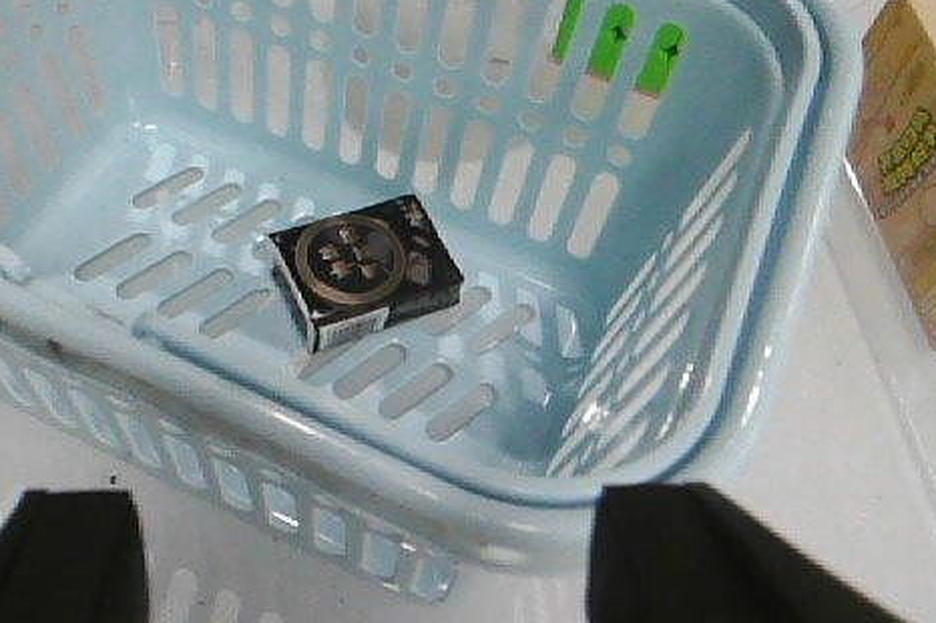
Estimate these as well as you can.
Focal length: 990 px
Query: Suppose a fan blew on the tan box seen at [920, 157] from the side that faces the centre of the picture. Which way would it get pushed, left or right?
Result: Right.
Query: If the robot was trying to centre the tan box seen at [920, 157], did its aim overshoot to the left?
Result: Yes.
